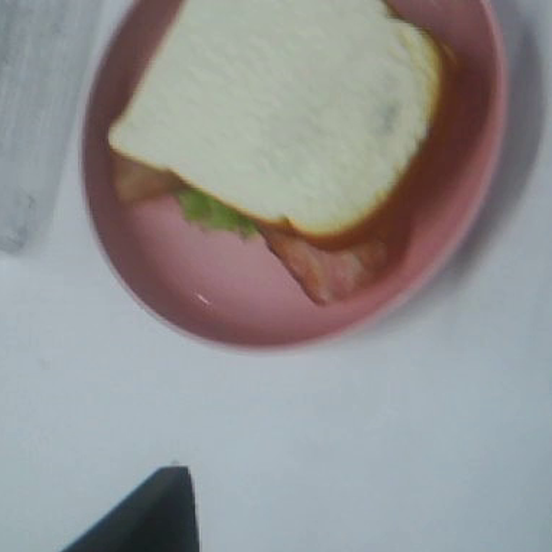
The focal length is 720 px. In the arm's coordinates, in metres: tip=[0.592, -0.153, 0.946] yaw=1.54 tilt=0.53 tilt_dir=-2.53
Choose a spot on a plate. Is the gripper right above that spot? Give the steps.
Plate: pixel (217, 285)
Going straight down, the gripper lands at: (507, 419)
Error right in the image ≈ -0.136 m
Error up in the image ≈ 0.061 m
Image right, in the arm's axes = (cos(yaw), sin(yaw)) = (cos(1.54), sin(1.54)) = (0.031, 1.000)
Image up, in the arm's axes = (-sin(yaw), cos(yaw)) = (-1.000, 0.031)
Move = error right × image right + error up × image up = -0.136 × (0.031, 1.000) + 0.061 × (-1.000, 0.031) = (-0.065, -0.134) m
New position = tip + move = (0.592, -0.153) + (-0.065, -0.134) = (0.527, -0.287) m
Distance to move = √((-0.065)² + (-0.134)²) = 0.149 m
Lined up (within 0.02 m)? 0.149 ≥ 0.02, so no
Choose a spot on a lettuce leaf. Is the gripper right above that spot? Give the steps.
Lettuce leaf: pixel (201, 208)
Going straight down, the gripper lands at: (507, 419)
Error right in the image ≈ -0.133 m
Error up in the image ≈ 0.093 m
Image right, in the arm's axes = (cos(yaw), sin(yaw)) = (cos(1.54), sin(1.54)) = (0.031, 1.000)
Image up, in the arm's axes = (-sin(yaw), cos(yaw)) = (-1.000, 0.031)
Move = error right × image right + error up × image up = -0.133 × (0.031, 1.000) + 0.093 × (-1.000, 0.031) = (-0.097, -0.130) m
New position = tip + move = (0.592, -0.153) + (-0.097, -0.130) = (0.495, -0.283) m
Distance to move = √((-0.097)² + (-0.130)²) = 0.162 m
Lined up (within 0.02 m)? 0.162 ≥ 0.02, so no
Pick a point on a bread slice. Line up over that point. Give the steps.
Bread slice: pixel (292, 109)
Going straight down, the gripper lands at: (507, 419)
Error right in the image ≈ -0.079 m
Error up in the image ≈ 0.127 m
Image right, in the arm's axes = (cos(yaw), sin(yaw)) = (cos(1.54), sin(1.54)) = (0.031, 1.000)
Image up, in the arm's axes = (-sin(yaw), cos(yaw)) = (-1.000, 0.031)
Move = error right × image right + error up × image up = -0.079 × (0.031, 1.000) + 0.127 × (-1.000, 0.031) = (-0.129, -0.075) m
New position = tip + move = (0.592, -0.153) + (-0.129, -0.075) = (0.463, -0.228) m
Distance to move = √((-0.129)² + (-0.075)²) = 0.149 m
Already lined up (within 0.02 m)? 0.149 ≥ 0.02, so no
